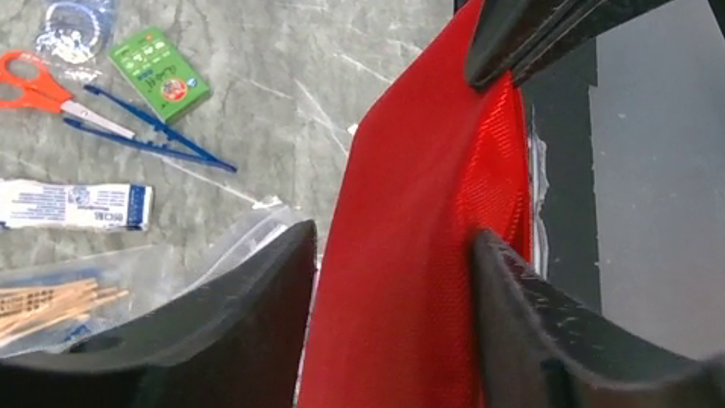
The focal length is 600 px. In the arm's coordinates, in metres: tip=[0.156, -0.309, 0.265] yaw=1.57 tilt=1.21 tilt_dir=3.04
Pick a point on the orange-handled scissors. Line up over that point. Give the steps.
Orange-handled scissors: pixel (43, 93)
Spot straight below the gripper: (302, 312)
Offset right in the picture: about -0.170 m
Offset up in the picture: about 0.125 m
Picture right, in the arm's axes = (cos(yaw), sin(yaw)) = (cos(1.57), sin(1.57)) = (0.001, 1.000)
Picture up, in the arm's axes = (-sin(yaw), cos(yaw)) = (-1.000, 0.001)
Move = offset right * picture right + offset up * picture up = -0.170 * (0.001, 1.000) + 0.125 * (-1.000, 0.001) = (-0.125, -0.170) m
Target = tip + move = (0.156, -0.309) + (-0.125, -0.170) = (0.031, -0.479) m
Distance to move = sqrt((-0.125)^2 + (-0.170)^2) = 0.211 m
Lined up before the move (within 0.02 m)? 0.211 >= 0.02, so no
